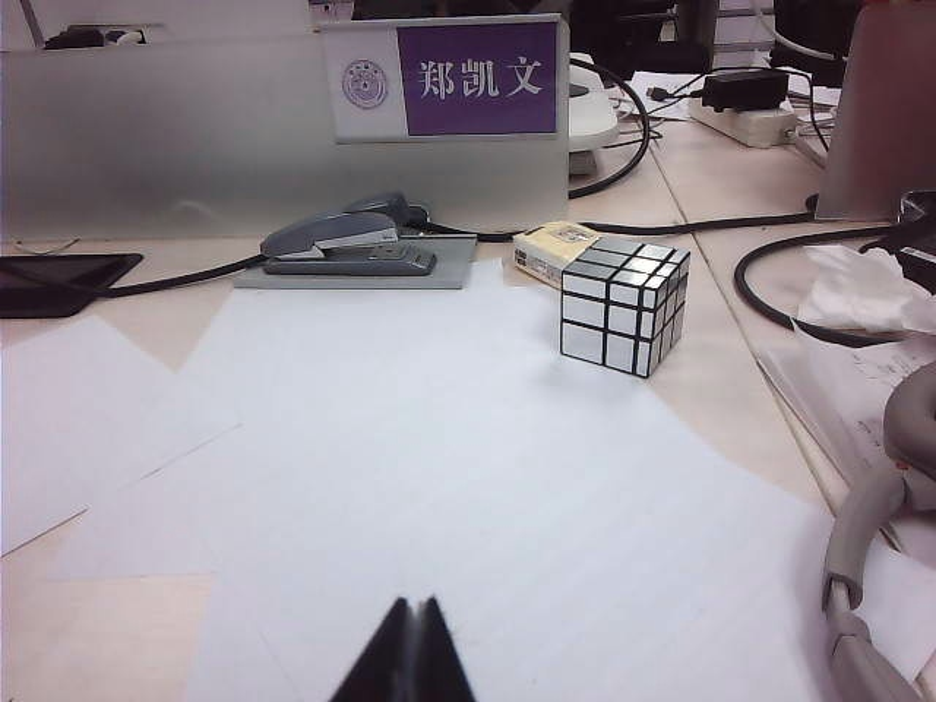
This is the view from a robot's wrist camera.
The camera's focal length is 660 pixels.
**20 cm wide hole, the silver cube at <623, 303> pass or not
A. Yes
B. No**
A

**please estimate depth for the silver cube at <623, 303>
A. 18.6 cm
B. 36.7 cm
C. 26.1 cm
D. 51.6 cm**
B

